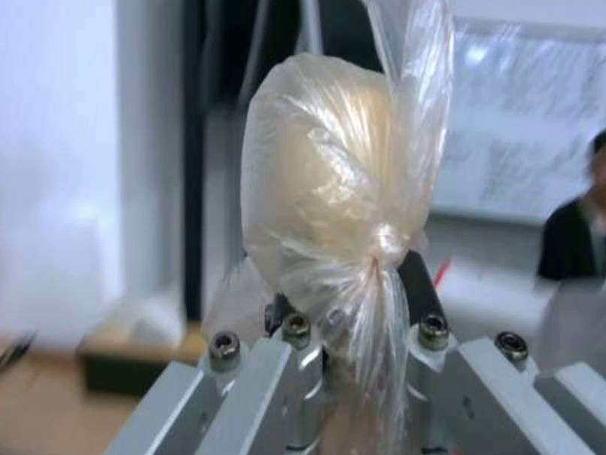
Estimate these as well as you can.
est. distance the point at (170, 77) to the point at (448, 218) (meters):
2.12
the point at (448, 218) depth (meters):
2.51
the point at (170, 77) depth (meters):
0.86
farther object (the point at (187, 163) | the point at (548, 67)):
point at (548, 67)
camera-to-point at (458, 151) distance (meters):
2.28
